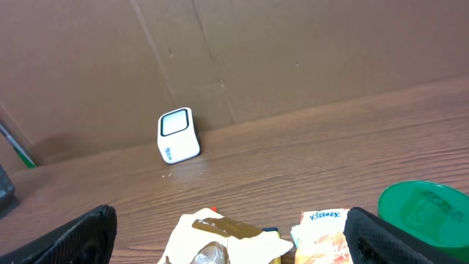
Query: how far in front of the tool tip is the yellow highlighter, along the approach
Roughly is fine. Tell me briefly.
Result: Estimated 0.16 metres.
Query: To grab the green lid, do I steer left or right? Answer in a sentence.
Result: It's right for the green lid.
Query: does the gripper need to shift right to line up with the yellow highlighter
True or false?
Result: True.
Query: Lateral offset direction of the snack bag seen at (212, 239) relative to the TCP: left or right? Tell me briefly.
Result: Left, judging by the image.
Query: What's the depth to the snack bag seen at (212, 239)? Roughly is fine. Tell me briefly.
Result: Approximately 0.26 metres.
